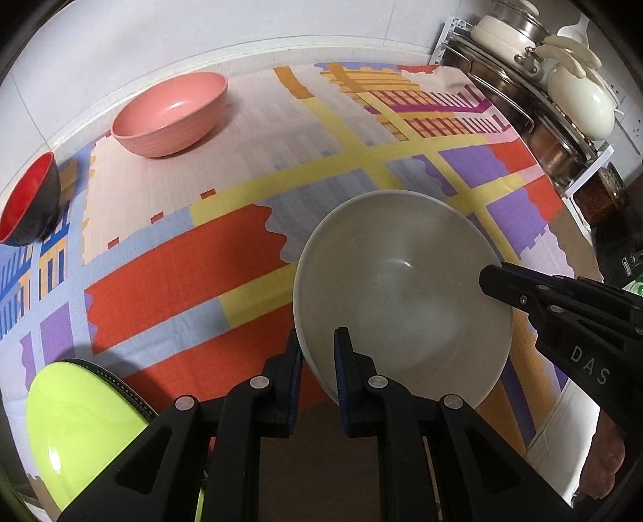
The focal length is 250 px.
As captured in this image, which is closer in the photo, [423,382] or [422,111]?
[423,382]

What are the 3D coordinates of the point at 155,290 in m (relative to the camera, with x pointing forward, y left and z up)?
(0.147, 0.115, -0.012)

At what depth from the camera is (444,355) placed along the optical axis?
135mm

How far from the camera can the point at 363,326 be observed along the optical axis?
5.64 inches

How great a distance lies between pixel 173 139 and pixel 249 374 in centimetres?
19.4

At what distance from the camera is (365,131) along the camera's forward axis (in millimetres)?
230

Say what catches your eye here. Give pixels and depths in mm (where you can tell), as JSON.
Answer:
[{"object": "metal rack", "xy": [600, 164]}, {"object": "pink bowl", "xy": [173, 116], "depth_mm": 197}, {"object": "lime-green plate", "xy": [80, 433]}, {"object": "red-and-black bowl", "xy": [28, 200]}, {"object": "patterned cloth", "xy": [181, 261], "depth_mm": 157}, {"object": "large speckled grey bowl", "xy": [402, 289], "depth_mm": 151}]

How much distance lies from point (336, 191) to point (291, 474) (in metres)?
0.208

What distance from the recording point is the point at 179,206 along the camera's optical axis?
0.174 m

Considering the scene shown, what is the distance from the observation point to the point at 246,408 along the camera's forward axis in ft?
0.206

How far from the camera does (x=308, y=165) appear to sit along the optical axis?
0.201 meters

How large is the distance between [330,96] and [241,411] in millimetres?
326

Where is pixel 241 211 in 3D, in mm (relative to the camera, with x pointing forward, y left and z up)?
(177, 59, 47)

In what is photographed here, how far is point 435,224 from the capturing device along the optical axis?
0.134 meters

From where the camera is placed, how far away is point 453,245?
13.4 centimetres

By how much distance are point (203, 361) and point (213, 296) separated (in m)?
0.043

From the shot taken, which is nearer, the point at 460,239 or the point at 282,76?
the point at 460,239

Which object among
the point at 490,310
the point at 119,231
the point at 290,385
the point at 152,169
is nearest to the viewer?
the point at 290,385
